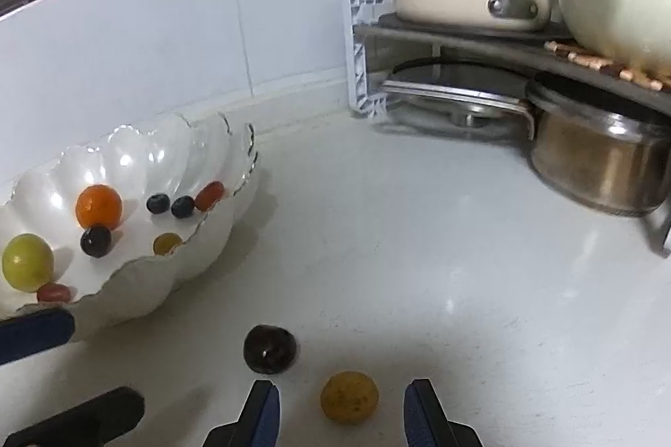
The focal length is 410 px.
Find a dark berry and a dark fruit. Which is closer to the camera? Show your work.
Dark berry: pixel (185, 205), depth ~ 33.2 cm
Dark fruit: pixel (270, 349), depth ~ 21.0 cm
Comparison: 21.0 < 33.2
Answer: dark fruit
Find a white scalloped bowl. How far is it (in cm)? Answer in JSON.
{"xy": [181, 157], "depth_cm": 36.9}
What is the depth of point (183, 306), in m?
0.266
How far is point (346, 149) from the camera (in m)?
0.435
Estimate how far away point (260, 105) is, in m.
0.468
